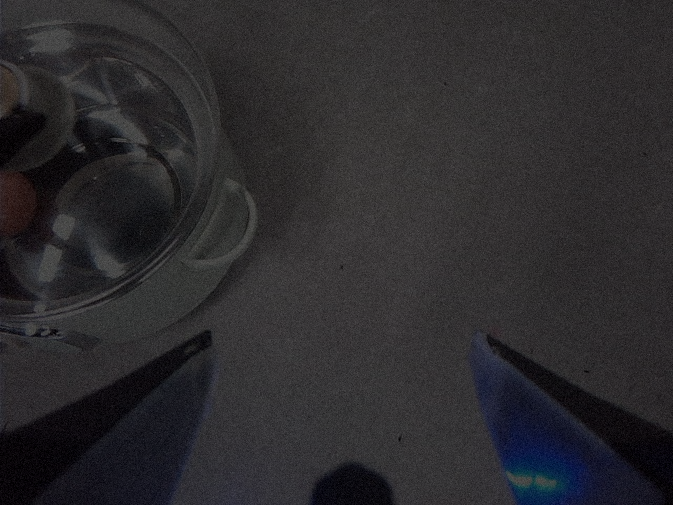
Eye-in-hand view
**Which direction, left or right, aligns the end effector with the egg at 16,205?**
left

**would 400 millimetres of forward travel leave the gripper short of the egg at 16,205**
No.

